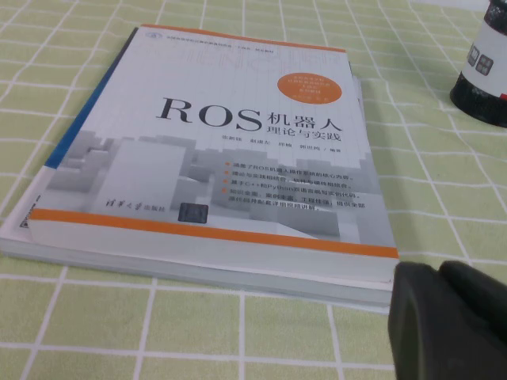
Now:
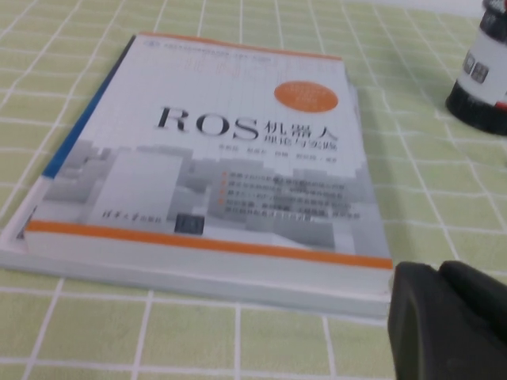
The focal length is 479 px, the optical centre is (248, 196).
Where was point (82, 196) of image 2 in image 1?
[85, 186]
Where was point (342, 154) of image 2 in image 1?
[346, 145]
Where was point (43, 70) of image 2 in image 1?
[46, 62]
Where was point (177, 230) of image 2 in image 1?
[180, 219]
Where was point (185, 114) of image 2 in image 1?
[188, 105]
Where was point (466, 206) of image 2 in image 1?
[470, 196]
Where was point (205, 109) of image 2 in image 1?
[208, 101]
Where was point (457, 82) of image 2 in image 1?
[461, 74]
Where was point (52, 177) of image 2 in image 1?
[55, 167]
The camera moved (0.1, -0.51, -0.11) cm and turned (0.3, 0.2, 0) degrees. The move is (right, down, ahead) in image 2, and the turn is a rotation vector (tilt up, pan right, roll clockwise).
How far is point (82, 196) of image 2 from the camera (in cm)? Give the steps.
Same point in image 1: (85, 186)
Lens distortion: small
Corrected for the turn = (85, 186) rotated by (-0.3, -0.2, 0) degrees = (83, 188)
Disparity in y = 188 - 196 = -8 px, too small to triangulate
Estimated depth ≈ 28.0 cm
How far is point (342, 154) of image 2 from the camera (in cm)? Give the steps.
Same point in image 1: (346, 145)
Lens distortion: small
Corrected for the turn = (346, 145) rotated by (-0.3, -0.2, 0) degrees = (344, 148)
Disparity in y = 148 - 154 = -6 px, too small to triangulate
Estimated depth ≈ 33.9 cm
